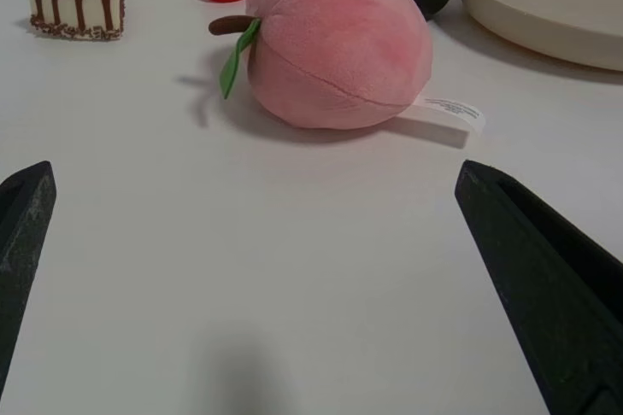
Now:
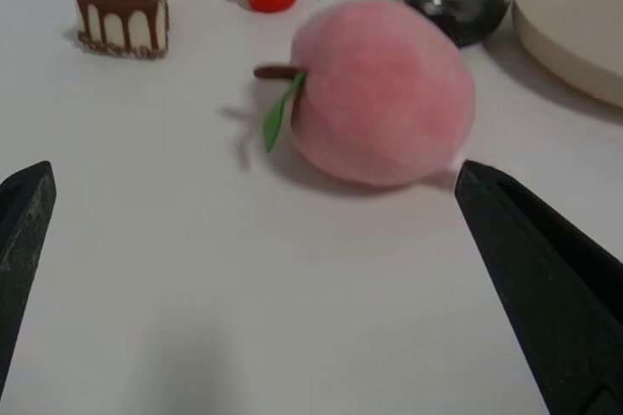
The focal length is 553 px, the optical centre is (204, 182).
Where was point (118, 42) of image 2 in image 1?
[72, 23]
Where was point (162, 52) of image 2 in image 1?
[118, 33]
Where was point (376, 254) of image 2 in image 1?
[343, 194]
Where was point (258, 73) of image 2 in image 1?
[213, 28]
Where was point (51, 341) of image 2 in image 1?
out of view
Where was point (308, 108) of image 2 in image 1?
[264, 52]
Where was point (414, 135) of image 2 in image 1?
[374, 66]
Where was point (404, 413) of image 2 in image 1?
[384, 340]
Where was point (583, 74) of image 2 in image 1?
[533, 32]
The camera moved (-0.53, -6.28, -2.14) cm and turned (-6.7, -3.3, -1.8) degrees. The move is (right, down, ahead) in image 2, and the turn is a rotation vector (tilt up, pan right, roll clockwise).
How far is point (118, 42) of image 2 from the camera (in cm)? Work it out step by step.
In image 1: (72, 23)
Lens distortion: small
Without the rotation = (72, 23) rotated by (6.7, 3.3, 1.8) degrees = (107, -51)
Parallax in y = -51 - 42 = -93 px
Pixels from centre = -51 - 182 = -233 px
Depth = (focal length * move down - pixels from centre * move ahead) / parallax = (553 * (-6.28) - (-233) * (-2.14)) / (-93) = (-3472.84 - 498.62) / (-93) = -3971.46 / (-93) = 42.7 cm
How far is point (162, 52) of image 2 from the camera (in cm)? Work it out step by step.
In image 1: (118, 33)
Lens distortion: small
Without the rotation = (118, 33) rotated by (6.7, 3.3, 1.8) degrees = (154, -40)
Parallax in y = -40 - 52 = -92 px
Pixels from centre = -40 - 182 = -222 px
Depth = (focal length * move down - pixels from centre * move ahead) / parallax = (553 * (-6.28) - (-222) * (-2.14)) / (-92) = (-3472.84 - 475.08) / (-92) = -3947.92 / (-92) = 42.9 cm
